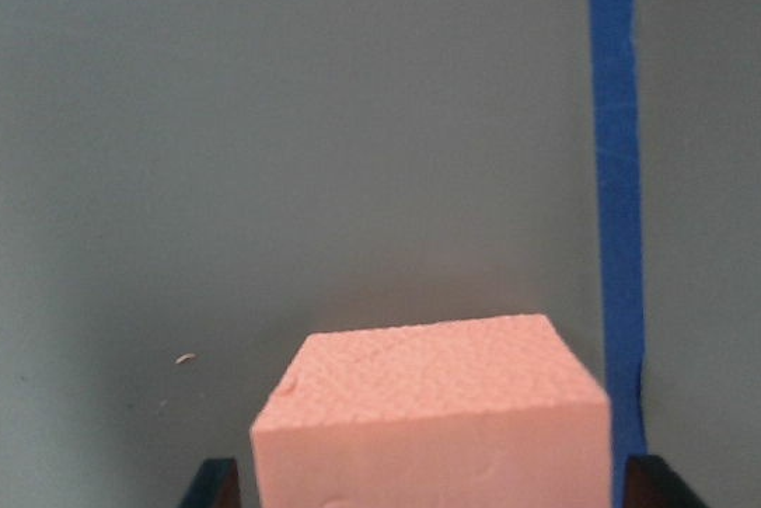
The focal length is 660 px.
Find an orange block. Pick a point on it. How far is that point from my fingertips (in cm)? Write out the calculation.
Where the fingertips would meet: pixel (429, 476), depth ≈ 15.9 cm
Orange block: pixel (435, 458), depth ≈ 10.8 cm
Ahead = object depth - fingertip depth = 10.8 - 15.9 = -5.1 cm
Right of the fingertips ≈ -0.3 cm
Down from the fingertips ≈ -1.5 cm
Distance = √(ahead² + right² + down²) = √((-5.1)² + (-0.3)² + (-1.5)²) = 5.3 cm
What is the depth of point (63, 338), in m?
0.170
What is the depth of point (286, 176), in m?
0.157
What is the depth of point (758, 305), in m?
0.159
